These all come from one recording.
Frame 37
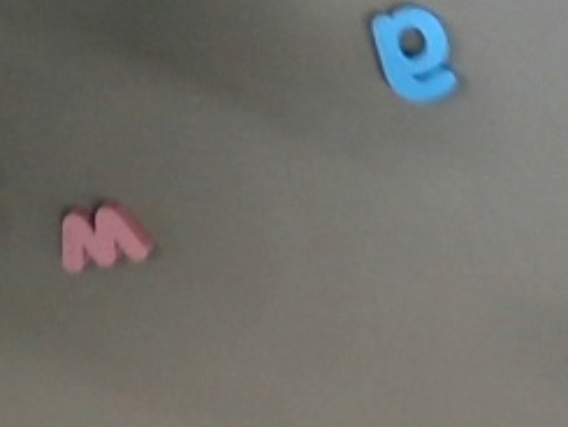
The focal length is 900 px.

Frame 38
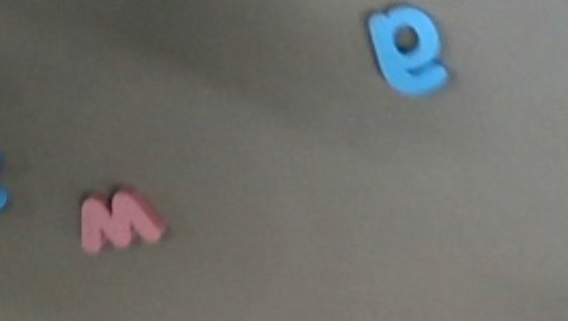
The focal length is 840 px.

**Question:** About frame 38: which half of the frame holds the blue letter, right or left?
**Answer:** right

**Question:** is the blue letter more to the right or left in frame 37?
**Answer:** right

